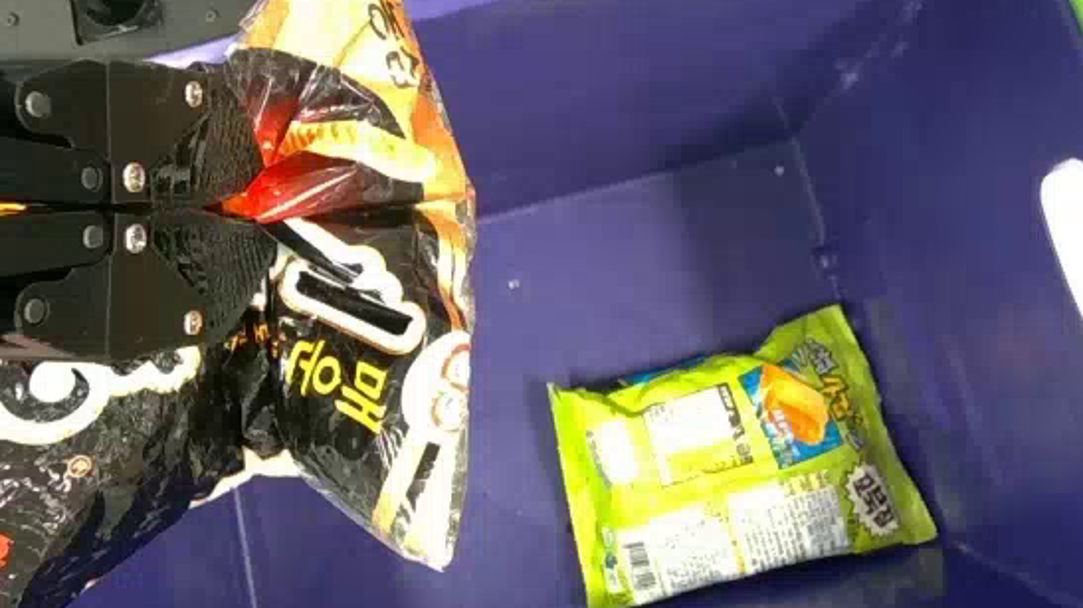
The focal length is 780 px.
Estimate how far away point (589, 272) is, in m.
0.391
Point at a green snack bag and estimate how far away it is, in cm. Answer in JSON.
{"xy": [741, 468], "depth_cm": 34.3}
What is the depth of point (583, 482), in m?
0.352
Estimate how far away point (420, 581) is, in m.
0.360
